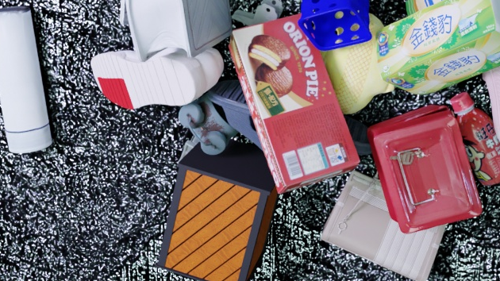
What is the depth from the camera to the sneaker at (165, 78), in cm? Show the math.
Opposite edges: (92, 73), (223, 68)
Physical size across the line of sight ≈ 20.1 cm
Size in the image = √((223 - 92)² + (73 - 68)²) = 131 px
Focal length ≈ 730 px
Depth = focal length × physical size / size in the image = 730 × 20.1 / 131 = 112.0 cm
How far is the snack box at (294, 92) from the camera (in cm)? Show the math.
Opposite edges: (264, 23), (320, 181)
Physical size across the line of sight ≈ 23.7 cm
Size in the image = √((320 - 264)² + (181 - 23)²) = 168 px
Depth = focal length × physical size / size in the image = 730 × 23.7 / 168 = 103.0 cm
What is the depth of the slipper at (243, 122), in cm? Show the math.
Opposite edges: (210, 100), (371, 152)
Physical size across the line of sight ≈ 25.8 cm
Size in the image = √((371 - 210)² + (152 - 100)²) = 169 px
Depth = focal length × physical size / size in the image = 730 × 25.8 / 169 = 111.4 cm
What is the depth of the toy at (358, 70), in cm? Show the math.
Opposite edges: (369, 16), (394, 88)
Physical size across the line of sight ≈ 11.4 cm
Size in the image = √((394 - 369)² + (88 - 16)²) = 76 px
Depth = focal length × physical size / size in the image = 730 × 11.4 / 76 = 109.5 cm
